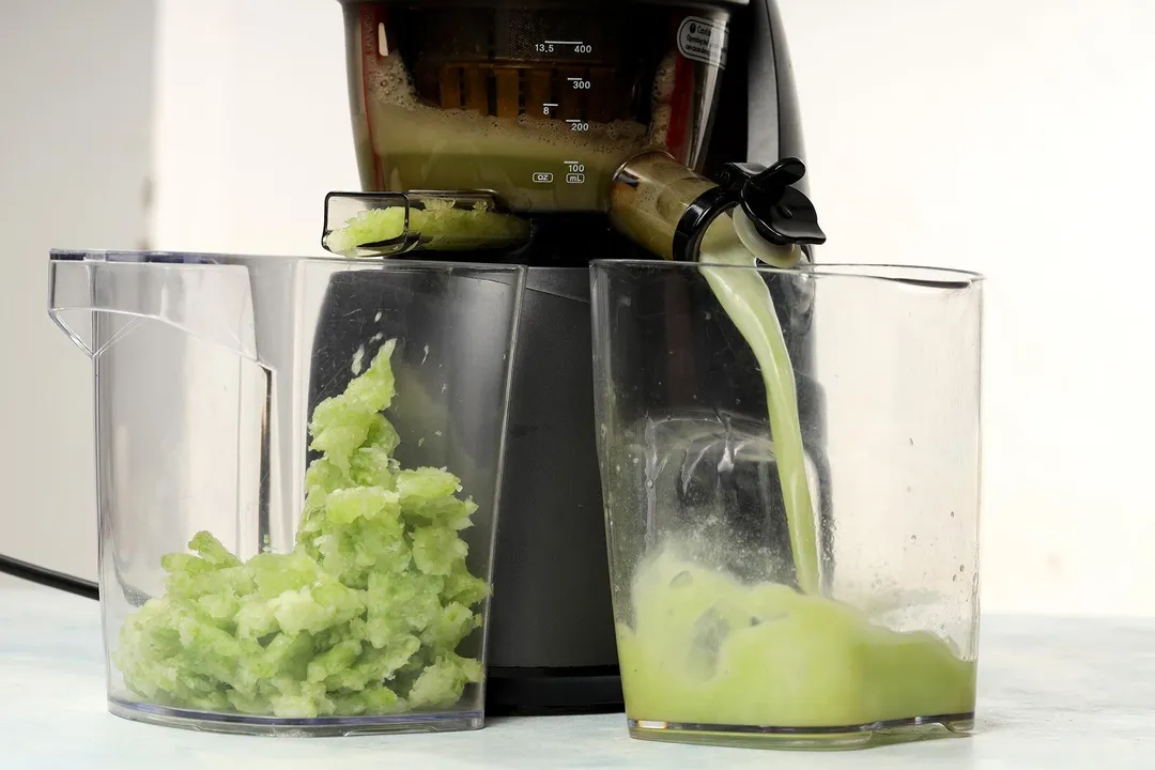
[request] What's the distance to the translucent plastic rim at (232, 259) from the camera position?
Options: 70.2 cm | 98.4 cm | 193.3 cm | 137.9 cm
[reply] 70.2 cm
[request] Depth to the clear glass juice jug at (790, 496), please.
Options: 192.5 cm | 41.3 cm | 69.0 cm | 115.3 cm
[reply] 69.0 cm
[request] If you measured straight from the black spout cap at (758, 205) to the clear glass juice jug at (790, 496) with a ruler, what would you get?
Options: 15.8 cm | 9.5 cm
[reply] 9.5 cm
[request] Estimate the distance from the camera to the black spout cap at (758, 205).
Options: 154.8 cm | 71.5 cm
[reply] 71.5 cm
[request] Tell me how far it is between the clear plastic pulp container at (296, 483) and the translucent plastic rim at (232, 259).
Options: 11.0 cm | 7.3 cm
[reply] 7.3 cm
